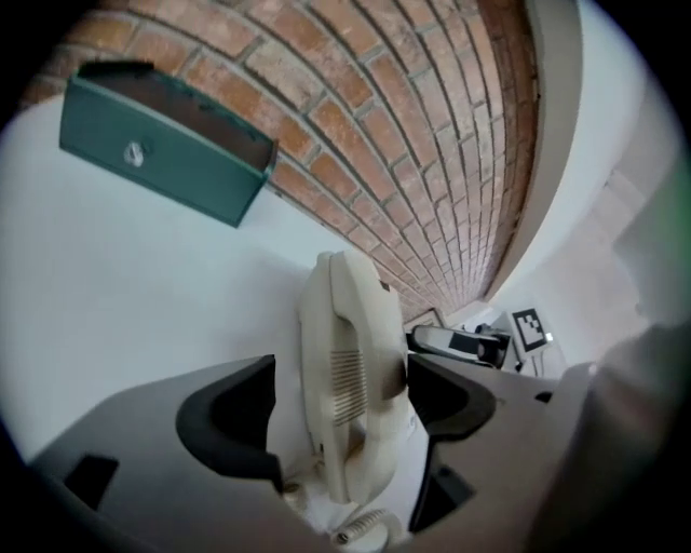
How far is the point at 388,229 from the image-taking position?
1.436ft

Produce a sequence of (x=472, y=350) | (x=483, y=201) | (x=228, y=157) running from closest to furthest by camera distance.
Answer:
(x=228, y=157), (x=472, y=350), (x=483, y=201)

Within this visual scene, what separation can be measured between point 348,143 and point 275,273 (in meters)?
0.248

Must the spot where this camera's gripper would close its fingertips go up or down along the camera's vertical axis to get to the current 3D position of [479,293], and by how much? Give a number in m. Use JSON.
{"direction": "down", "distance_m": 0.154}

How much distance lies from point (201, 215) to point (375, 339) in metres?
0.204

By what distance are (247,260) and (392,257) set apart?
1.579 feet

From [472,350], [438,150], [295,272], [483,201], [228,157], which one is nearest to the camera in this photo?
[228,157]

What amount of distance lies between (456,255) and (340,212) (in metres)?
0.648

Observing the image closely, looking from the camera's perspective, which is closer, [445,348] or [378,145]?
[445,348]

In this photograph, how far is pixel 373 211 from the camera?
14.70 inches

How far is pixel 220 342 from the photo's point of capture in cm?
11.0

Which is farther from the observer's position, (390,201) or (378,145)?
(390,201)

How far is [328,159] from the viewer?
250 mm

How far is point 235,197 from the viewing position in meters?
0.134

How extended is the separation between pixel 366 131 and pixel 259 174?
8.52 inches

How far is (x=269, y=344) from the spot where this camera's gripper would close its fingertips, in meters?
0.089

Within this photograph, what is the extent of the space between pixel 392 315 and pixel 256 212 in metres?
0.230

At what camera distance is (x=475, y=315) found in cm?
215.8

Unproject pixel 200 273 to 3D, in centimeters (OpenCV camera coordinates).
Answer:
(-13.0, -0.3, 11.8)

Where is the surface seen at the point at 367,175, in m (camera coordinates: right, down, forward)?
(0.045, -0.205, 0.295)

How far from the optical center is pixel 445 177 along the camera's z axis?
336mm

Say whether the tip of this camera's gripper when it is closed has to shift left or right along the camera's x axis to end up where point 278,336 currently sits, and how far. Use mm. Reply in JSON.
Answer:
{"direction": "left", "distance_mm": 77}

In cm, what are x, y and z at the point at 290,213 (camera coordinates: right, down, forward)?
(-10.3, -12.2, 29.0)

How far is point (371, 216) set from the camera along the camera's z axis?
386 millimetres

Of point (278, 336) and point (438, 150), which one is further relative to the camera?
point (438, 150)

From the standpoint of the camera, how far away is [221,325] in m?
0.117

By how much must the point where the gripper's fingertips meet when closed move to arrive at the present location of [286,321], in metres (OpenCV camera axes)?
(-0.073, -0.004, 0.064)
